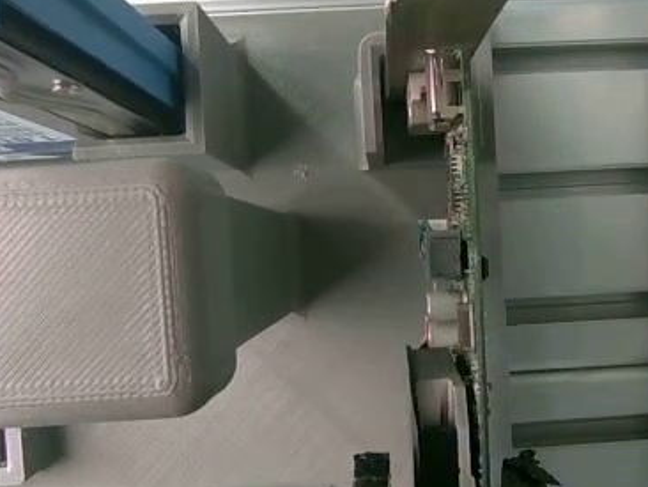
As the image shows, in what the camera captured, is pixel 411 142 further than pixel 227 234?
Yes

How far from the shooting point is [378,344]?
0.710 feet

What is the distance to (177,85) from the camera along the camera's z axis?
0.182 m

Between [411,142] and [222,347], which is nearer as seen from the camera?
[222,347]

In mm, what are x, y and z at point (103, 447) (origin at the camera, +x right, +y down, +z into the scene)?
(-67, 63, 222)

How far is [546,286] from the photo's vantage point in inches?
8.47

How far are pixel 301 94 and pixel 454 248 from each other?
0.316 ft

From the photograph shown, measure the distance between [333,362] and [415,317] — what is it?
0.029 m

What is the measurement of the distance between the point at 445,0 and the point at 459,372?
0.076 metres

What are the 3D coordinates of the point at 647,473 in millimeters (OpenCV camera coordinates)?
(104, 74, 211)

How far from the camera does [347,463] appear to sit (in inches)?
8.55

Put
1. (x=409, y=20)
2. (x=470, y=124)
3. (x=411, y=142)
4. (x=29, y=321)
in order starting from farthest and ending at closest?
(x=411, y=142) → (x=470, y=124) → (x=409, y=20) → (x=29, y=321)

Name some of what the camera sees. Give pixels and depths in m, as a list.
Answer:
- gpu [455, 344]: 0.143 m

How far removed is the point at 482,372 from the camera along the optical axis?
0.135 m

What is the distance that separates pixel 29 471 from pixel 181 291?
0.544ft

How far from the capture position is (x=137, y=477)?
222 millimetres

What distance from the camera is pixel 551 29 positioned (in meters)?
0.215

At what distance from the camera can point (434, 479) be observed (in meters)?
0.138
